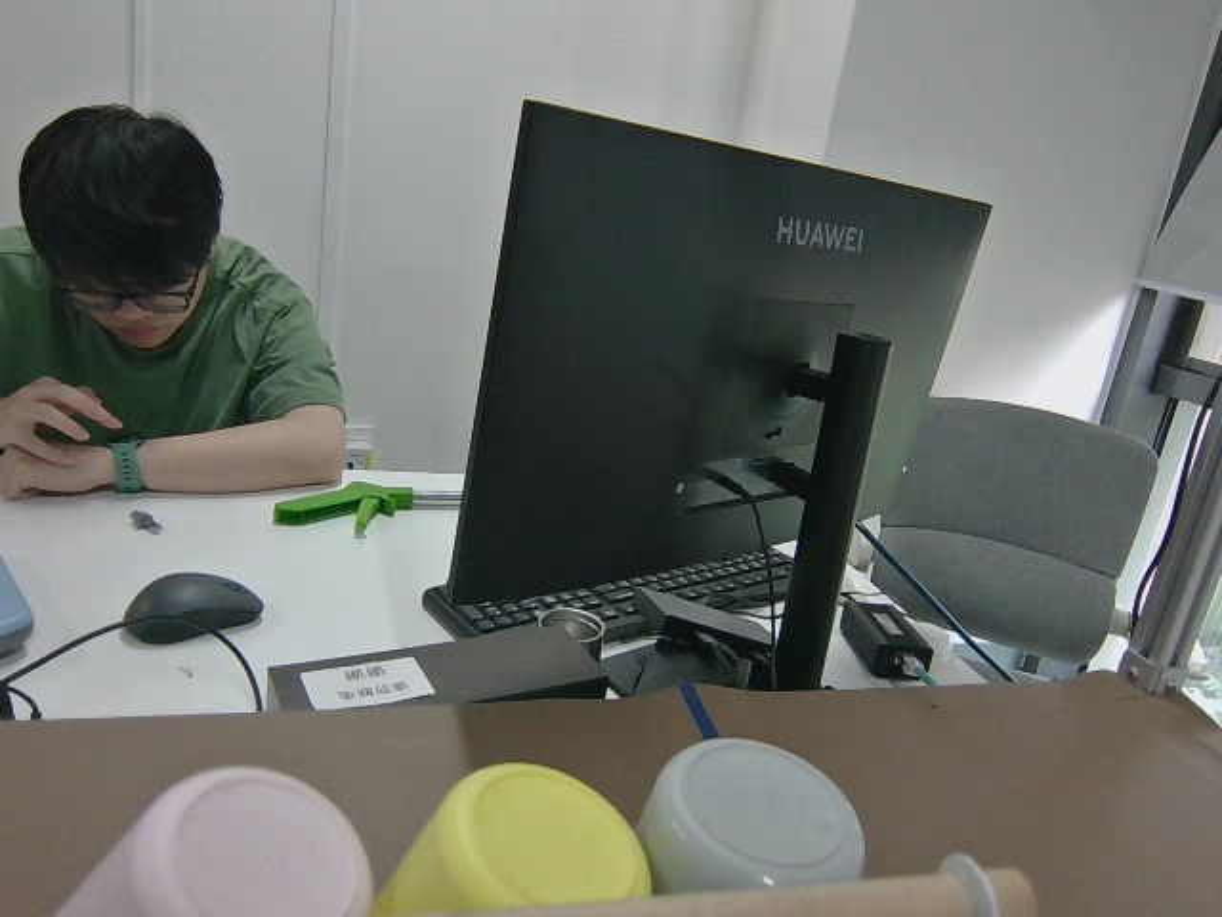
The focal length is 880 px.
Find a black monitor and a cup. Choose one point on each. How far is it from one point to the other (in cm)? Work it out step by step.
Black monitor: pixel (680, 268), depth ≈ 57.9 cm
Cup: pixel (739, 816), depth ≈ 23.0 cm
Offset across the image ≈ 21.7 cm
Depth offset = 57.9 - 23.0 = 34.9 cm
Total distance = sqrt(offset across the image^2 + depth offset^2) = sqrt(21.7^2 + 34.9^2) = 41.1 cm
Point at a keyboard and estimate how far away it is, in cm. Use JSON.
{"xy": [732, 583], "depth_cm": 96.3}
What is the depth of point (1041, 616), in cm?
154.2
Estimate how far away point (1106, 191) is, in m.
2.020
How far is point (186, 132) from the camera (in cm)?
100.6
